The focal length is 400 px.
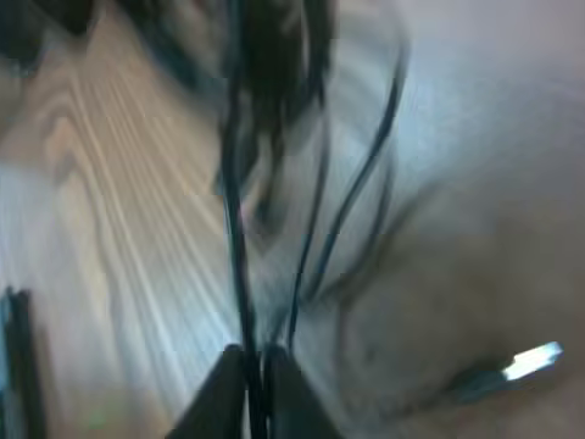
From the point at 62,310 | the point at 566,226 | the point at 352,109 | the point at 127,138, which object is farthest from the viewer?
the point at 127,138

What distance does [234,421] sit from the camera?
0.215 feet

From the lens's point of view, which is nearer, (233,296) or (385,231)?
(385,231)

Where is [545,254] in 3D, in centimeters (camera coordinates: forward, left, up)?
(14.1, -8.5, -1.2)

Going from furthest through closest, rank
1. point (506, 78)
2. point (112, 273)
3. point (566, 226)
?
point (112, 273), point (506, 78), point (566, 226)

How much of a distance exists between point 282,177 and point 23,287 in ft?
1.064

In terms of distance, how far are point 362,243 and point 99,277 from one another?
222mm

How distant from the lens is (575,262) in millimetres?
136

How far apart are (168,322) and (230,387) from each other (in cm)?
18.4

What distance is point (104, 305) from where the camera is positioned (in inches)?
11.20

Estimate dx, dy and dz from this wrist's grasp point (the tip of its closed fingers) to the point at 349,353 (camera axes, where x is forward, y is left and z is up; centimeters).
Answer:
(7.3, -3.2, -2.1)

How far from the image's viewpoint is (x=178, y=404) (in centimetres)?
21.2

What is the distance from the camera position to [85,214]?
0.349 metres

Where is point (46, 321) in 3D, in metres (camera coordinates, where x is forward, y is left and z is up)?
(0.329, 0.216, -0.090)

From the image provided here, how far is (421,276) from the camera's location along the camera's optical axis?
0.162 metres

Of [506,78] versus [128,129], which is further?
[128,129]

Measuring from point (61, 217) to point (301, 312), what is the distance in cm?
30.6

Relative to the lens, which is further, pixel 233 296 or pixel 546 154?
pixel 233 296

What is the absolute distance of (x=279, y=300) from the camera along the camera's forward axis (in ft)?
0.644

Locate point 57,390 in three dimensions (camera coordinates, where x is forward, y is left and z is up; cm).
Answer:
(28.4, 17.8, -13.0)

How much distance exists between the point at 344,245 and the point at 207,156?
0.129 m

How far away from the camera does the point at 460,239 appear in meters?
0.158

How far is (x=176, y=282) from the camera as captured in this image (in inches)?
9.64

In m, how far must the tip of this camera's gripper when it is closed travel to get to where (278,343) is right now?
0.097

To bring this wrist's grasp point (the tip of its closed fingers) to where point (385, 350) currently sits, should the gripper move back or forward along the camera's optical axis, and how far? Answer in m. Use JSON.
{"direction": "forward", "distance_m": 0.066}

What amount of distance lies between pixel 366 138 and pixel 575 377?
124 mm

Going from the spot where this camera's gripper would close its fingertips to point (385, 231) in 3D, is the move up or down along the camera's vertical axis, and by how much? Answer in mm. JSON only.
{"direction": "up", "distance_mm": 30}
